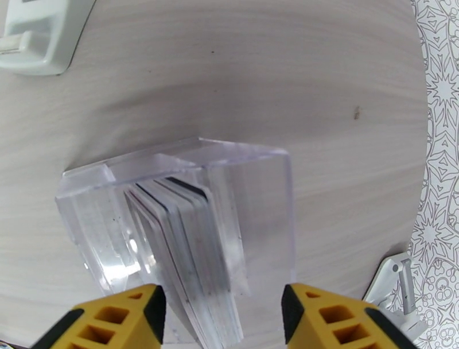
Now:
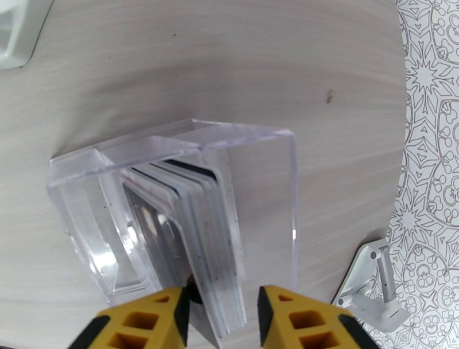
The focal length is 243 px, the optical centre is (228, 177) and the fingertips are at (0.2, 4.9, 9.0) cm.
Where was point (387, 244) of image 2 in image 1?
[409, 258]
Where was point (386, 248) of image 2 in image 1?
[408, 261]
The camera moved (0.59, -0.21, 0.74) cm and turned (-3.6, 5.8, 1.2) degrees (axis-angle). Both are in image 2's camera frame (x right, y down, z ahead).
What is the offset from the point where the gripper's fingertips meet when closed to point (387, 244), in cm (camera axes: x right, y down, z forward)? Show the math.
Match in image 1: (409, 258)
Lens distortion: too large to triangulate
Depth ≈ 23.2 cm
Right of the camera ≈ 19.2 cm
Down from the camera ≈ 8.1 cm
Offset = (right, down, depth) − fingertips = (19.2, 8.1, 23.2) − (0.2, 4.9, 9.0) = (19.0, 3.2, 14.2) cm
Is that point where the fingertips would close? no
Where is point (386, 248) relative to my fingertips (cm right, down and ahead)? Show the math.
Match in image 1: (408, 261)
Lens distortion: too large to triangulate
Depth ≈ 22.5 cm
Right of the camera ≈ 18.5 cm
Down from the camera ≈ 8.2 cm
Offset = (right, down, depth) − fingertips = (18.5, 8.2, 22.5) − (0.2, 4.9, 9.0) = (18.3, 3.3, 13.5) cm
Is that point where the fingertips would close? no
